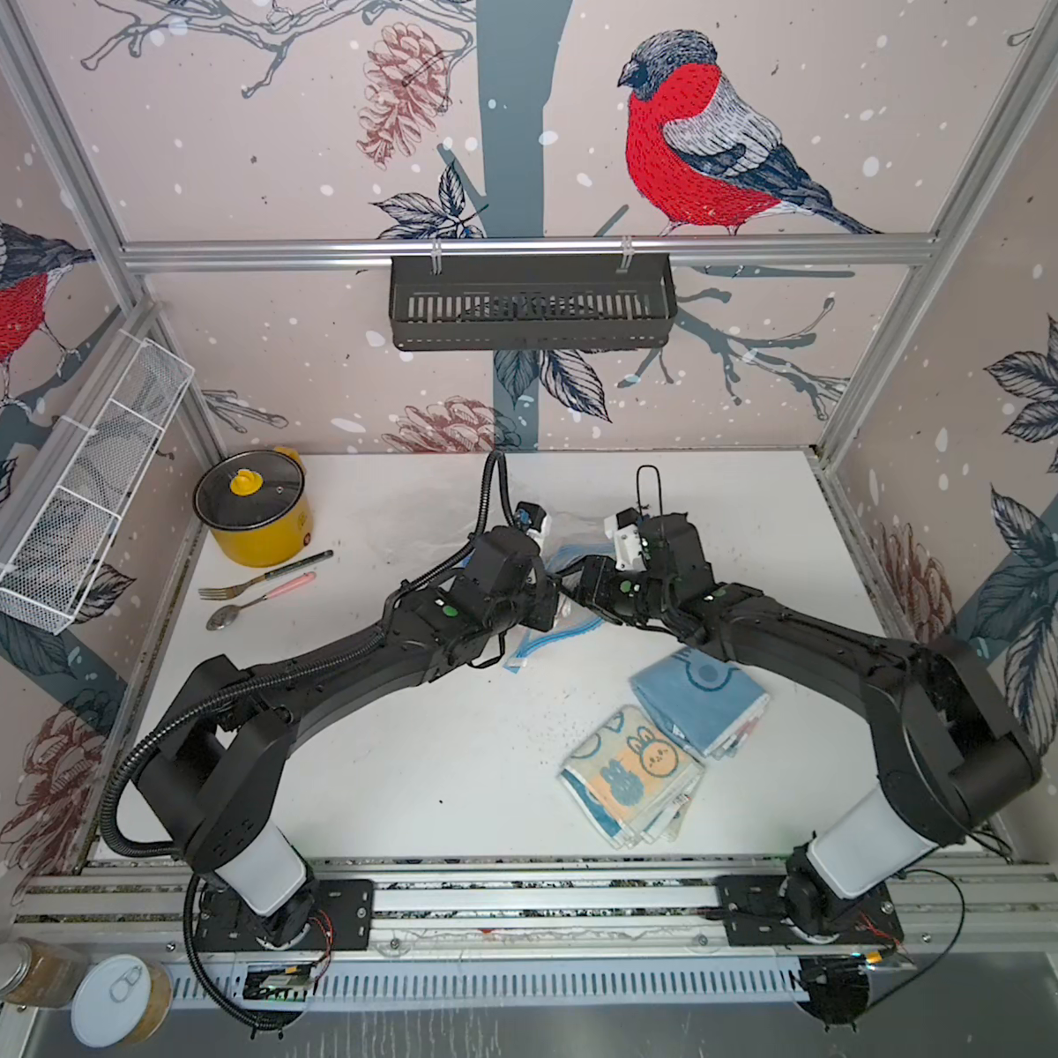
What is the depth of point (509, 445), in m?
1.265
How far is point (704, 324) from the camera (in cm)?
107.2
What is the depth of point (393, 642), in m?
0.577
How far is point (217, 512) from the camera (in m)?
1.042
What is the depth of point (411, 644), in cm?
57.8
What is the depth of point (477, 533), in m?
0.659
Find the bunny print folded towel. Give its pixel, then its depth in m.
(622, 750), 0.850 m
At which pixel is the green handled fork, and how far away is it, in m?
(209, 594), 1.029 m
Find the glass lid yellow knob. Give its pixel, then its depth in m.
(252, 488), 1.004 m
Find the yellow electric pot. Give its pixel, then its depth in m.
(255, 505), 1.000 m
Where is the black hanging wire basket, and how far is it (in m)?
(434, 308), 0.948 m
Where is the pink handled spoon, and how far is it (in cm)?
(227, 614), 101.5 cm
